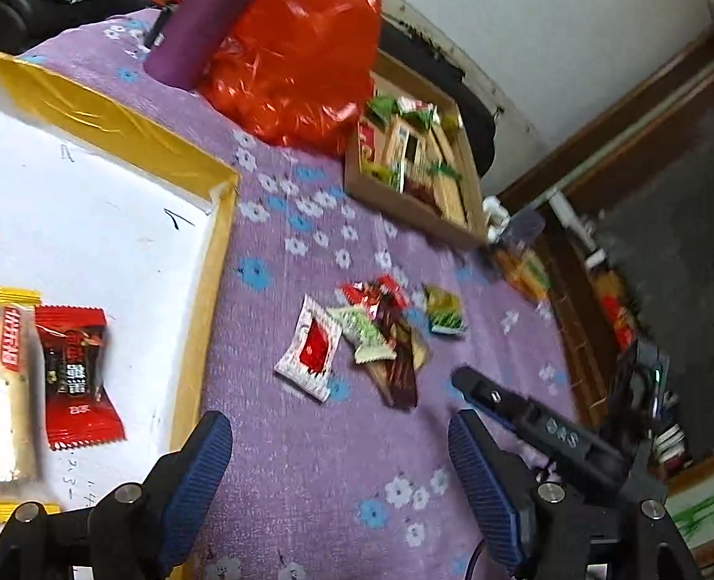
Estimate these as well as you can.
Check: the yellow-rimmed box near (110, 126) nearer than 9.2 cm to camera? Yes or no?
Answer:
No
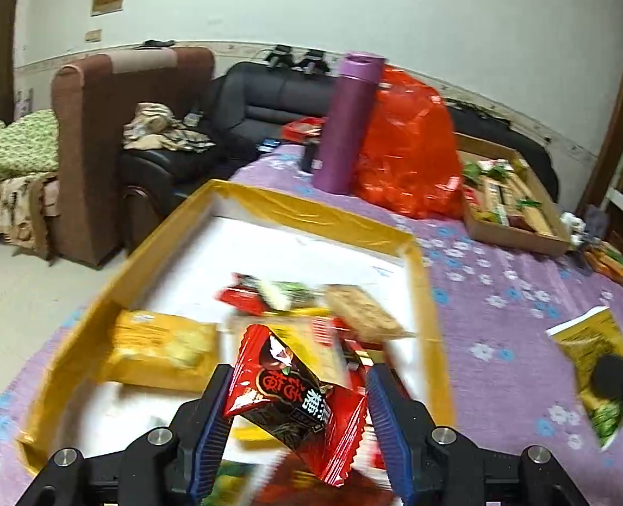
Check: the brown armchair near (100, 145) nearer than 220 cm to camera? Yes or no?
Answer:
Yes
